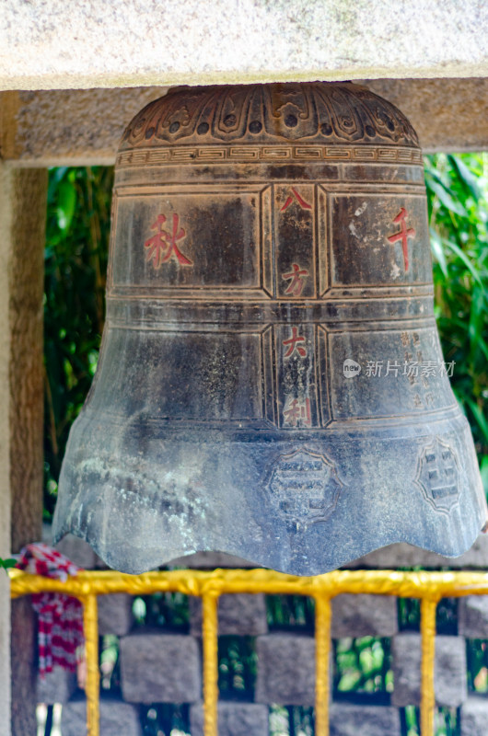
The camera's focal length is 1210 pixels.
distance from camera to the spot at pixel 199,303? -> ~2.19 m
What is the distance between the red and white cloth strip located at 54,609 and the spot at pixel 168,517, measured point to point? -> ~1.21 m
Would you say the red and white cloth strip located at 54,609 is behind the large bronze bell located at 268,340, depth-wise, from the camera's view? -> yes
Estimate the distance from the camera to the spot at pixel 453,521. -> ~2.16 m
